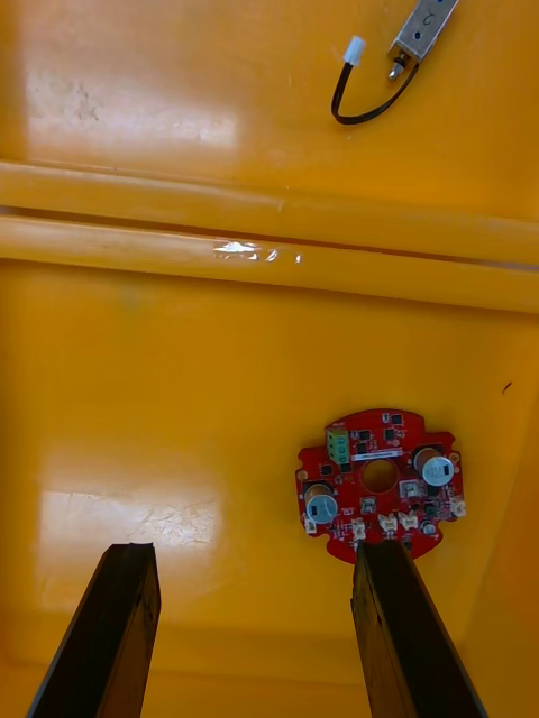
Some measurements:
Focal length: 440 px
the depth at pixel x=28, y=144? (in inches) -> 8.1 inches
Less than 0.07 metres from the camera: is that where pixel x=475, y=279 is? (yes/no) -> no
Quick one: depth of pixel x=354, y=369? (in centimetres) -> 23.4 centimetres
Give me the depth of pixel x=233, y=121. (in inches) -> 8.0 inches
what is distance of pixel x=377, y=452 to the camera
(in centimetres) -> 24.1 centimetres
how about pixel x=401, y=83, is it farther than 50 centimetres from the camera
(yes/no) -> no
